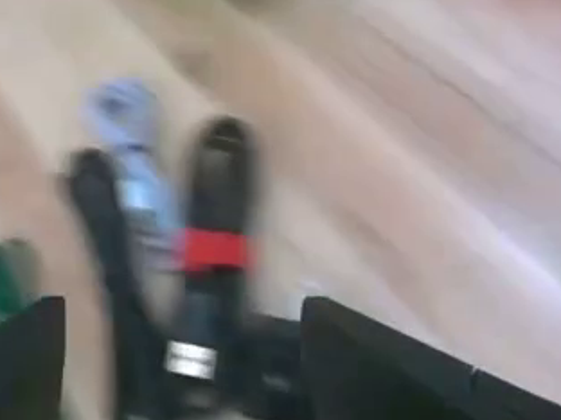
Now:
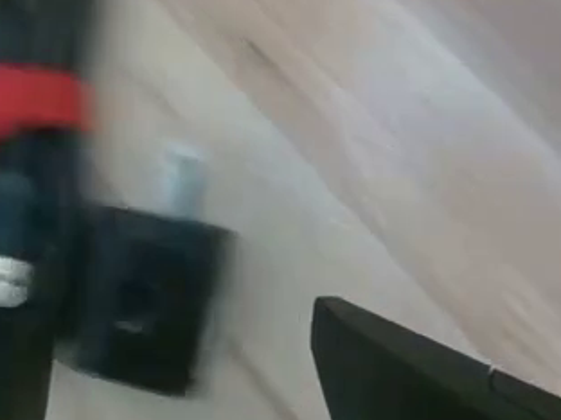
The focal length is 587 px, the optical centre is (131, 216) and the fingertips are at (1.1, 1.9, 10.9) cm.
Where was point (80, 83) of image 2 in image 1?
[245, 241]
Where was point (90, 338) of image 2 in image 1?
[254, 397]
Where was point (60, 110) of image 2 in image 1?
[232, 258]
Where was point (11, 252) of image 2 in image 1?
[201, 343]
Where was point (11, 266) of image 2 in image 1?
[201, 352]
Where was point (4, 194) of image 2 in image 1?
[195, 306]
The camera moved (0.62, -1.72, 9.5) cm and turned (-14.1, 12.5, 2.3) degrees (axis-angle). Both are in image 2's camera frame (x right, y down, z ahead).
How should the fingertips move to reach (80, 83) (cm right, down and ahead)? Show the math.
Same point in image 1: (245, 241)
Lens distortion: small
Corrected for the turn = (245, 241) rotated by (14.1, -12.5, -2.3) degrees = (114, 93)
Parallax in x = 114 − 80 = 34 px
Pixels from centre = 114 − 131 = -17 px
Depth = (focal length × move right − pixels from centre × move ahead) ÷ parallax = (587 × 0.62 − (-17) × 9.5) ÷ 34 = (363.94 − (-161.5)) ÷ 34 = 525.44 ÷ 34 = 15.5 cm
Right of the camera = (x − centre x) × depth ÷ focal length = (80 − 131) × 15.5 ÷ 587 = -1.3 cm
Down from the camera = (y − centre y) × depth ÷ focal length = (83 − 216) × 15.5 ÷ 587 = -3.5 cm
From the fingertips = (right, down, depth) − fingertips = (-1.3, -3.5, 15.5) − (1.1, 1.9, 10.9) = (-2.4, -5.4, 4.6) cm
Between the fingers? no
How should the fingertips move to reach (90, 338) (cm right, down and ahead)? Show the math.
Same point in image 1: (254, 397)
Lens distortion: small
Corrected for the turn = (254, 397) rotated by (14.1, -12.5, -2.3) degrees = (125, 242)
Parallax in y = 242 − 338 = -96 px
Pixels from centre = 242 − 216 = 26 px
Depth = (focal length × move down − pixels from centre × move ahead) ÷ parallax = (587 × (-1.72) − 26 × 9.5) ÷ (-96) = (-1009.64 − 247) ÷ (-96) = -1256.64 ÷ (-96) = 13.1 cm
Right of the camera = (x − centre x) × depth ÷ focal length = (90 − 131) × 13.1 ÷ 587 = -0.9 cm
Down from the camera = (y − centre y) × depth ÷ focal length = (338 − 216) × 13.1 ÷ 587 = 2.7 cm
From the fingertips = (right, down, depth) − fingertips = (-0.9, 2.7, 13.1) − (1.1, 1.9, 10.9) = (-2.0, 0.8, 2.2) cm
Between the fingers? no
